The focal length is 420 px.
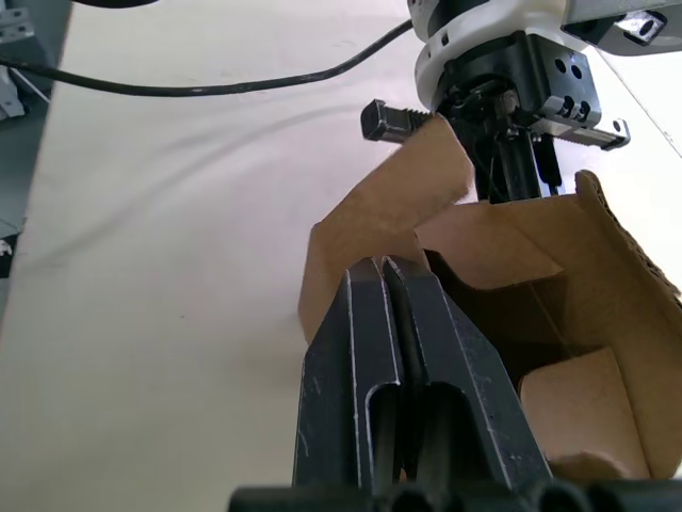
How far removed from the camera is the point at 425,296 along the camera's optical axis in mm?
75

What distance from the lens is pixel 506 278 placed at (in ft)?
0.365

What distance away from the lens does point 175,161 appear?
8.23 inches

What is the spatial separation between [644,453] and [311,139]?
190 millimetres

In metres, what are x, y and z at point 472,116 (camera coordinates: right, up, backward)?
(0.051, 0.054, -0.162)

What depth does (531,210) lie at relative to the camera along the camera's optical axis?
0.382 ft

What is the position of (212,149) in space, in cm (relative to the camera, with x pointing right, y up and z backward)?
(-6.7, 5.5, -21.5)

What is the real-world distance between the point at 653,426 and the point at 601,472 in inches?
1.04

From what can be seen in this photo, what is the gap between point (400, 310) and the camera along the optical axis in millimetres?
74

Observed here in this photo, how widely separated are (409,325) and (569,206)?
2.63 inches

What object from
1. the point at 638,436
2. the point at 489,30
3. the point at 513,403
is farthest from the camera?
the point at 489,30

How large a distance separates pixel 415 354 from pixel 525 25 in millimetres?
133

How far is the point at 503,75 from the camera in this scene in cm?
14.4

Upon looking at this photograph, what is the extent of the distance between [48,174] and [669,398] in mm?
247

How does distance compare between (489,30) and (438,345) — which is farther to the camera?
(489,30)

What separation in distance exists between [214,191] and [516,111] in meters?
0.138

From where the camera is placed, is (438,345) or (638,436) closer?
(438,345)

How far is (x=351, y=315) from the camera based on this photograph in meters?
0.070

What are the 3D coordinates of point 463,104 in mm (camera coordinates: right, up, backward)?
(47, 58, -159)

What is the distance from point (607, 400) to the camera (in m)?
0.093

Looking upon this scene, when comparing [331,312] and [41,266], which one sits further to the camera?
[41,266]

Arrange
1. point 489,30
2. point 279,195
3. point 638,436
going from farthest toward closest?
point 279,195, point 489,30, point 638,436

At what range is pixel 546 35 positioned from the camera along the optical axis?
0.474 feet
